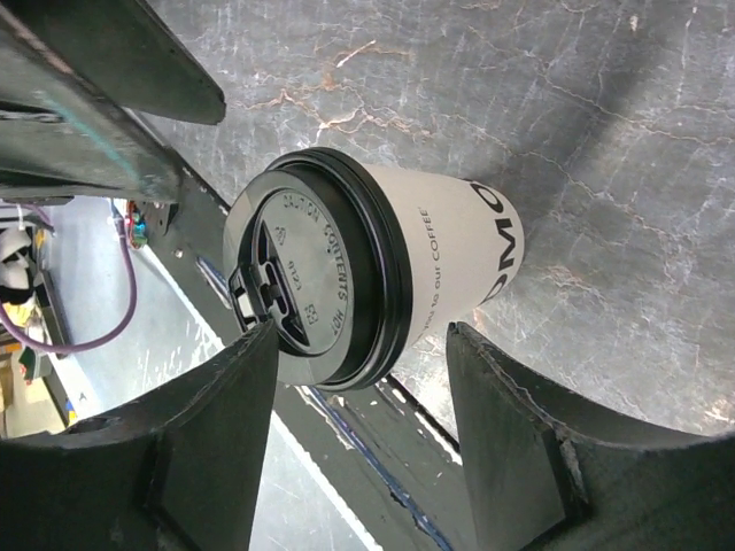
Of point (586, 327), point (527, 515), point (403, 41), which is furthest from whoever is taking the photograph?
point (403, 41)

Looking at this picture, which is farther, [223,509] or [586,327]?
[586,327]

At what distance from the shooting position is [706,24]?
0.596 feet

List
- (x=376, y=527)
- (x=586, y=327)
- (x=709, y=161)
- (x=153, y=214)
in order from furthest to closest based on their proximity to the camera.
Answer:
(x=153, y=214)
(x=376, y=527)
(x=586, y=327)
(x=709, y=161)

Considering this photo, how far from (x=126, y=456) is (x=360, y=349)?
0.108 metres

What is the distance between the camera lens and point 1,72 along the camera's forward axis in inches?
4.77

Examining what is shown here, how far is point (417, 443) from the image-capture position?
12.33 inches

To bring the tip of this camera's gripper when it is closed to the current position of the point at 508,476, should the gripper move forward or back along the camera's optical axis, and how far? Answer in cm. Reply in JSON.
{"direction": "back", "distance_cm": 6.3}

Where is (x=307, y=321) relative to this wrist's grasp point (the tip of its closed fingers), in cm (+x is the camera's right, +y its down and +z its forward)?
(-1.9, -0.1, 2.6)

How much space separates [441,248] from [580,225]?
8.7 cm

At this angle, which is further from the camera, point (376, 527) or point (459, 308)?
point (376, 527)

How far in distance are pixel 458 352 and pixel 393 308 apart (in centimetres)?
3.1

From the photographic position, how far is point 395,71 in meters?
0.281

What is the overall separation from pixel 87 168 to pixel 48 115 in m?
0.016

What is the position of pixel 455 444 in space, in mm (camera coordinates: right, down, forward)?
(52, 100, 294)

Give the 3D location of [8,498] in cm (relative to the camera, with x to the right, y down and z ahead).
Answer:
(-3.1, 1.9, 4.3)

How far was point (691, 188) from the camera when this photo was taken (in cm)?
19.3

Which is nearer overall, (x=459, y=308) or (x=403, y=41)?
(x=459, y=308)

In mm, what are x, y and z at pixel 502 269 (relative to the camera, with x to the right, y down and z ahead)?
(61, -3, 224)

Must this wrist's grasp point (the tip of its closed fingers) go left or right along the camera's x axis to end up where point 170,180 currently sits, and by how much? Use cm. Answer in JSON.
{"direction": "left", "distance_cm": 5.6}

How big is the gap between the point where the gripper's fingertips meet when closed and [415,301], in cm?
2.3

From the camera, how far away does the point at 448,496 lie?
302 millimetres

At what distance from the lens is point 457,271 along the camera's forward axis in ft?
0.601

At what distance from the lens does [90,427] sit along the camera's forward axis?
7.3 centimetres

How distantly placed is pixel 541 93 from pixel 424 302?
0.126 meters

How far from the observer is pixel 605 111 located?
0.209m

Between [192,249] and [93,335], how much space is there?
35.9cm
